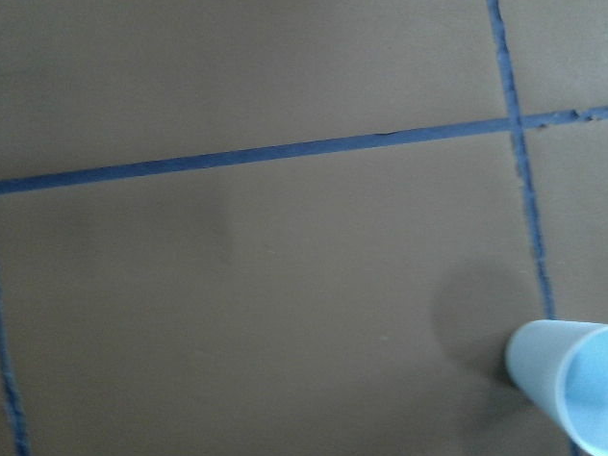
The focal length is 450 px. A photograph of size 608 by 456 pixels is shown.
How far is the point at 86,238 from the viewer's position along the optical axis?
0.36 meters

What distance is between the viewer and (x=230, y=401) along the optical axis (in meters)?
0.36

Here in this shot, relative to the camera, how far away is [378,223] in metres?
0.35

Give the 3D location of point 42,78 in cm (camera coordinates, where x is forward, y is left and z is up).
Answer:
(35.5, 20.8, 11.9)

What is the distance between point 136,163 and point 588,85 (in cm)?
36.1

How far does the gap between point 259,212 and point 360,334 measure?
0.13 m

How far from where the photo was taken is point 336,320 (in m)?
0.35

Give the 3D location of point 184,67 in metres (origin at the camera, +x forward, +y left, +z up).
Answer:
(0.354, 0.095, 0.127)

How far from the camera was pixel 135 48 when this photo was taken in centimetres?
35.4

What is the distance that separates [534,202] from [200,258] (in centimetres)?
26.8

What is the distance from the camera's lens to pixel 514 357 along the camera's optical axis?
1.122 feet

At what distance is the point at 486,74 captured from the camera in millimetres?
353

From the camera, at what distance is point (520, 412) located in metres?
0.35

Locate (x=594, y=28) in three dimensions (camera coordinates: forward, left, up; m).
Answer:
(0.352, -0.229, 0.157)

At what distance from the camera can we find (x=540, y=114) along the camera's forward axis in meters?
0.35

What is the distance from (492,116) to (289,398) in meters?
0.28

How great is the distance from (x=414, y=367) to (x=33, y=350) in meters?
0.30

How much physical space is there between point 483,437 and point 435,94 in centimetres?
27.4
